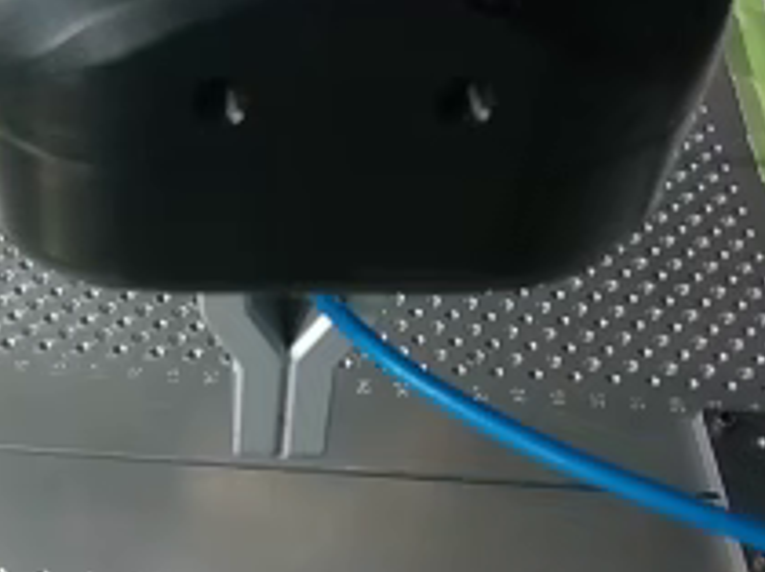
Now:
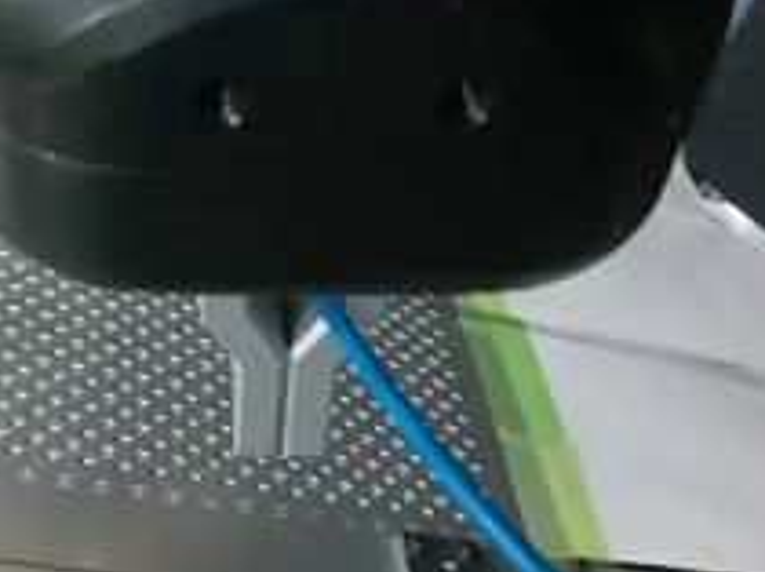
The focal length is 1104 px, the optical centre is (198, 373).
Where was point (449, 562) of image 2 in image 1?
[762, 439]
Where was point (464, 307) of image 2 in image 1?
[763, 157]
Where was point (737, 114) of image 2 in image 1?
out of view
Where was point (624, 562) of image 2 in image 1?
out of view
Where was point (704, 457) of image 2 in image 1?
out of view
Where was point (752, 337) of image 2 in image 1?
out of view
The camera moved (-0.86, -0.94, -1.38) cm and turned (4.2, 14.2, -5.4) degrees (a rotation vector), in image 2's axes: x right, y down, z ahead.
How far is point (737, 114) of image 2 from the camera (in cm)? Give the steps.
In image 1: out of view, so can't triangulate
Depth by eye ≈ 104.5 cm
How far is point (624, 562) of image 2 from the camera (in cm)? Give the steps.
In image 1: out of view, so can't triangulate
Depth by eye ≈ 65.6 cm
